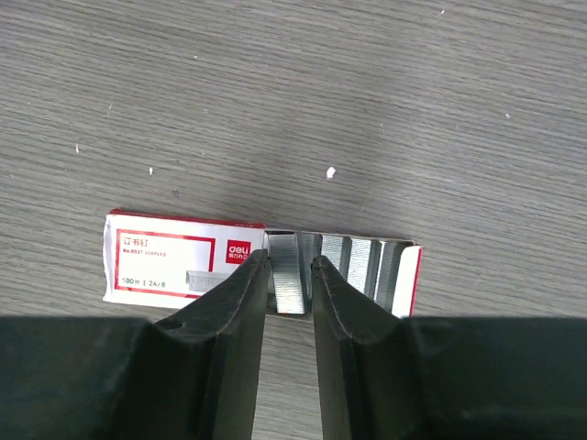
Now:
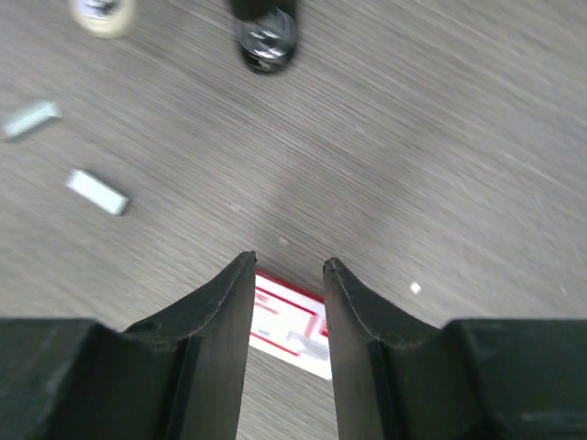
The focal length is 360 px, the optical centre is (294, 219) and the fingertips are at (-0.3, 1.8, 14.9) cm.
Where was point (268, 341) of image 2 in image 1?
[158, 292]
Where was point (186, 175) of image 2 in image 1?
out of view
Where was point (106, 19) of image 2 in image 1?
out of view
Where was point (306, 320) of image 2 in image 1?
[208, 251]
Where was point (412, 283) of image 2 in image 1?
[328, 169]
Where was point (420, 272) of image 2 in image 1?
[331, 150]
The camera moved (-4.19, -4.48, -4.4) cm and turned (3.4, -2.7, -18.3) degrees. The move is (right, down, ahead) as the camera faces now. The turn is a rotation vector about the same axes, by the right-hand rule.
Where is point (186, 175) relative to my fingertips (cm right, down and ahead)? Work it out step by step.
In image 1: out of view, so can't triangulate
Depth by eye ≈ 21.4 cm
Right of the camera = (x − centre x) × depth / focal length = (186 − 294) × 21.4 / 360 = -6.4 cm
Down from the camera = (y − centre y) × depth / focal length = (175 − 219) × 21.4 / 360 = -2.6 cm
Offset = (right, down, depth) − fingertips = (-6.4, -2.6, 21.4) − (-0.3, 1.8, 14.9) = (-6.1, -4.4, 6.5) cm
If I closed now, would that point be between the fingertips? no
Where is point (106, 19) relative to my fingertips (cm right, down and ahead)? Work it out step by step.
In image 1: out of view, so can't triangulate
Depth by eye ≈ 20.9 cm
Right of the camera ≈ -11.1 cm
Down from the camera ≈ -11.8 cm
Offset = (right, down, depth) − fingertips = (-11.1, -11.8, 20.9) − (-0.3, 1.8, 14.9) = (-10.8, -13.6, 6.0) cm
If I closed now, would that point be between the fingertips? no
